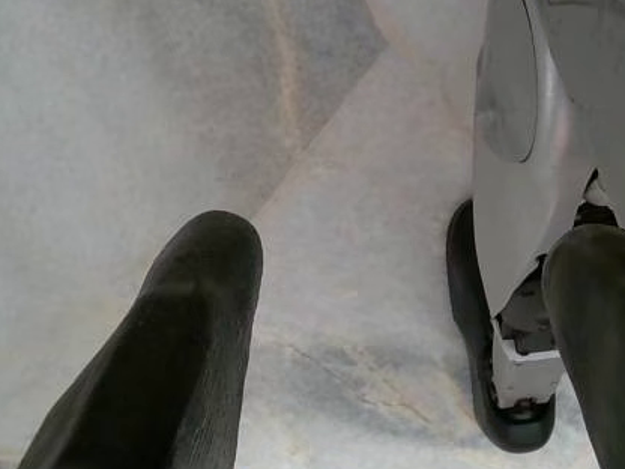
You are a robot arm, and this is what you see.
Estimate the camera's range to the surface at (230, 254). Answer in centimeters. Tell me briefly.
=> From where the picture was taken, the surface at (230, 254) is about 8.9 centimeters away.
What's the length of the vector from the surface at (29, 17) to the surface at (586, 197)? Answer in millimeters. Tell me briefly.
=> The straight-line distance between the surface at (29, 17) and the surface at (586, 197) is 517 millimeters.
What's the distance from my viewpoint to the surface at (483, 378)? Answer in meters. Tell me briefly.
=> In this image, the depth of the surface at (483, 378) is roughly 0.475 meters.
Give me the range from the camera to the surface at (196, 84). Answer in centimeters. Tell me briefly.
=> From where the picture was taken, the surface at (196, 84) is about 52.2 centimeters away.
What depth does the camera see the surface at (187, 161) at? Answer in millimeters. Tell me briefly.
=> The camera sees the surface at (187, 161) at a depth of 529 millimeters.
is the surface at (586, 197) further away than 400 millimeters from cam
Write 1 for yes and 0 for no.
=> 0
